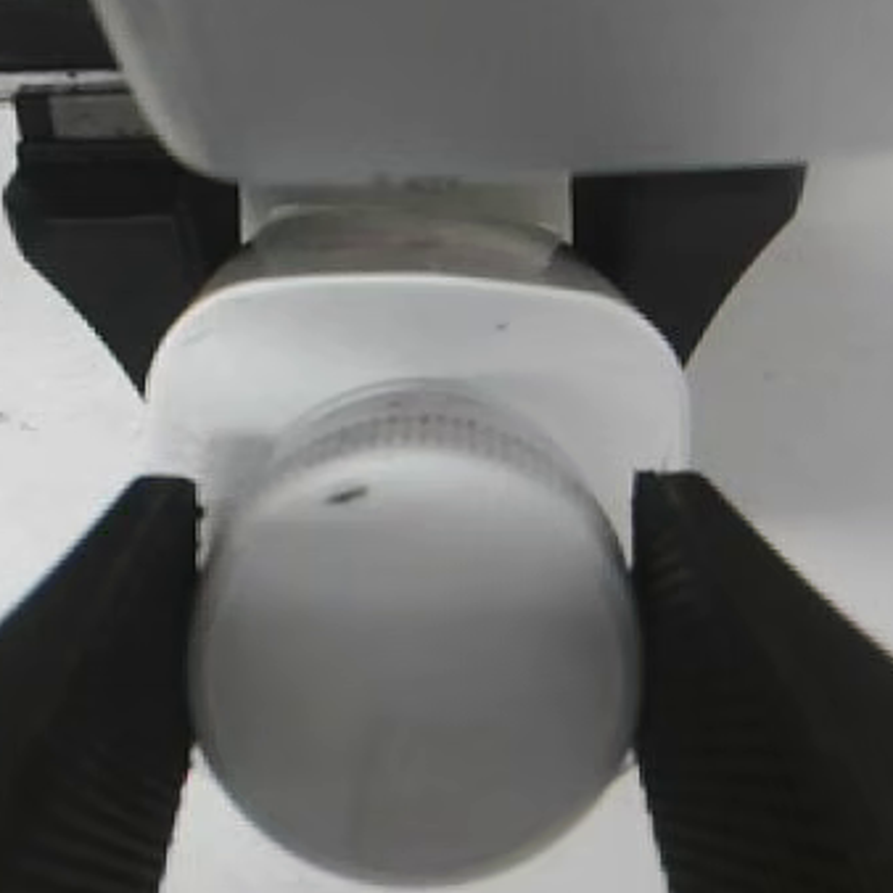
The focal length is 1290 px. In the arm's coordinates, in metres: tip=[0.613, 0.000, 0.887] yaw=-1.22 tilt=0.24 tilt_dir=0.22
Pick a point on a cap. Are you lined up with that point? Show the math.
Cap: pixel (405, 624)
Going straight down, the gripper lands at: (419, 569)
Offset right in the picture ≈ -0.002 m
Offset up in the picture ≈ 0.002 m
Picture right, in the arm's axes = (cos(yaw), sin(yaw)) = (cos(-1.22), sin(-1.22)) = (0.344, -0.939)
Picture up, in the arm's axes = (-sin(yaw), cos(yaw)) = (0.939, 0.344)
Move = offset right * picture right + offset up * picture up = -0.002 * (0.344, -0.939) + 0.002 * (0.939, 0.344) = (0.001, 0.003) m
Target = tip + move = (0.613, 0.000) + (0.001, 0.003) = (0.614, 0.003) m
Distance to move = sqrt(0.001^2 + 0.003^2) = 0.003 m
Lined up (within 0.02 m)? 0.003 < 0.02, so yes
